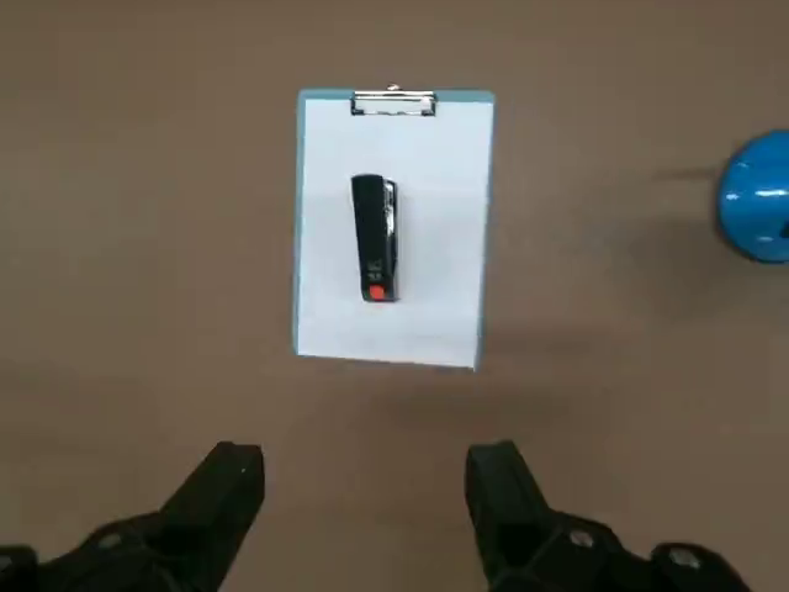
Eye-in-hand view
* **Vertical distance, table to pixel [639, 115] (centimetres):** 0.0
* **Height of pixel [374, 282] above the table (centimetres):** 5.5
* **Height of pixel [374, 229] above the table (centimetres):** 6.9
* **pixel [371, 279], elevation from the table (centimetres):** 5.6
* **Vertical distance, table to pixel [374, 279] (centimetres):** 5.6
